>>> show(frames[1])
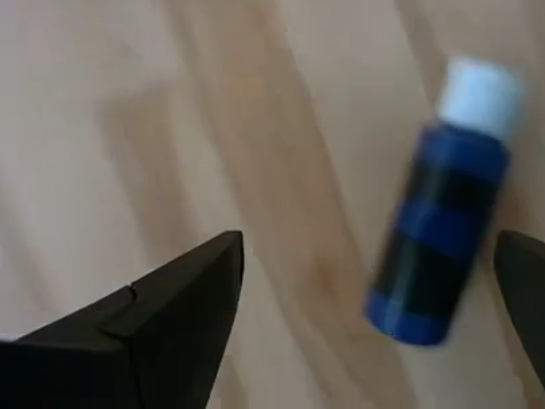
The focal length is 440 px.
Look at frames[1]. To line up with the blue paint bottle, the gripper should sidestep right.
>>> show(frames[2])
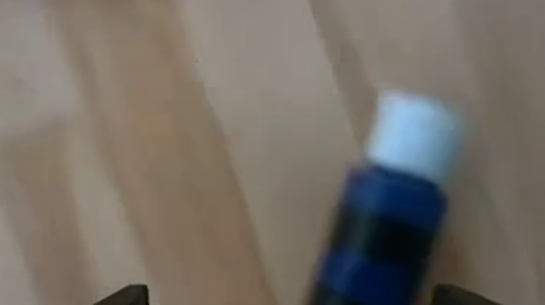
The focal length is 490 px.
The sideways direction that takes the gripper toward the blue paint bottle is right.
